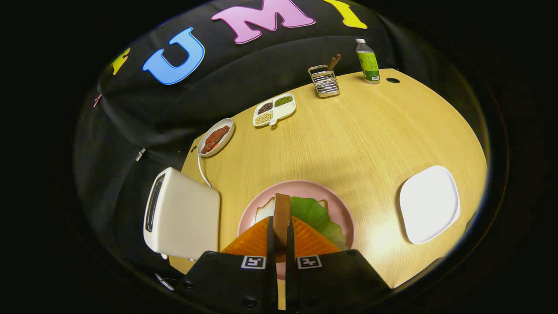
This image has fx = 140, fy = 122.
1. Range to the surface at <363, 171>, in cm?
23.3 centimeters
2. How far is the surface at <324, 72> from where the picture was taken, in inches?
12.3 inches
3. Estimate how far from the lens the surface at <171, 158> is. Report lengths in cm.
77.1 centimeters
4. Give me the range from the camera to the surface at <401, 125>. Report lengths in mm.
232 millimeters
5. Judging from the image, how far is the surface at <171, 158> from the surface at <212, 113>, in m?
0.515 meters
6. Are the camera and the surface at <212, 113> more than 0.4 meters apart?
yes
